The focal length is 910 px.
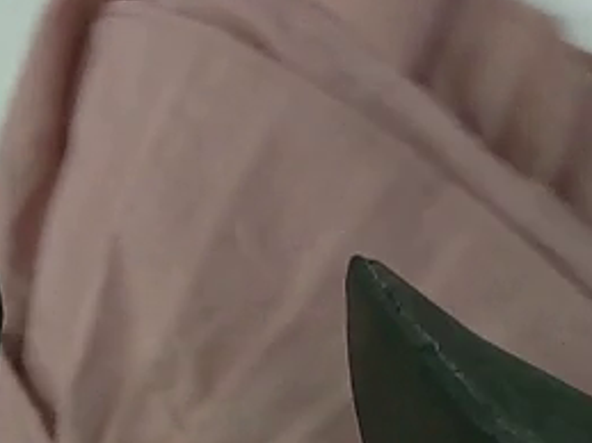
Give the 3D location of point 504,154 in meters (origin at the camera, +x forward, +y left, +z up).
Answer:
(0.253, -0.056, 0.019)

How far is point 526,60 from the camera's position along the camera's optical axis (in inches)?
9.96

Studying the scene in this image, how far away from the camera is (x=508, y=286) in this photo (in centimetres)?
24.1

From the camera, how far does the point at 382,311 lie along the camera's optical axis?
0.128 metres

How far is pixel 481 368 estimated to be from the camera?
0.327ft

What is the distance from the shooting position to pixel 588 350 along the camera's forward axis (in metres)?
0.232

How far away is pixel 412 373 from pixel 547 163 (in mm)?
151

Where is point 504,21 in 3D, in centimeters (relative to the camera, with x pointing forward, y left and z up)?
(25.8, -5.8, 5.6)

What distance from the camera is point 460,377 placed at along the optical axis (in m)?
0.097

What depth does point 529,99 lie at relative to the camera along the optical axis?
251mm

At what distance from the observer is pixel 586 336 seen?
0.232 m

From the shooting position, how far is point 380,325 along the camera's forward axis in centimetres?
13.0

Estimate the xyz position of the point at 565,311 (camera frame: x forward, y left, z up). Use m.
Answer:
(0.235, -0.067, -0.022)

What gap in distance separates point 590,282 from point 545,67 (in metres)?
0.059
